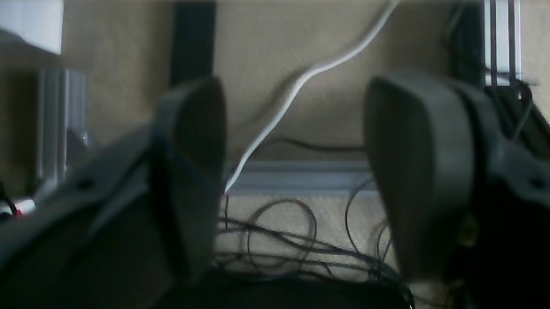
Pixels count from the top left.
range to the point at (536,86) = 84.7 cm.
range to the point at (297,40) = 93.4 cm.
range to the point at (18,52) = 106.2 cm.
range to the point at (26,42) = 99.2 cm.
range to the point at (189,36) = 97.0 cm.
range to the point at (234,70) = 96.4 cm.
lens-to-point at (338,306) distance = 70.4 cm.
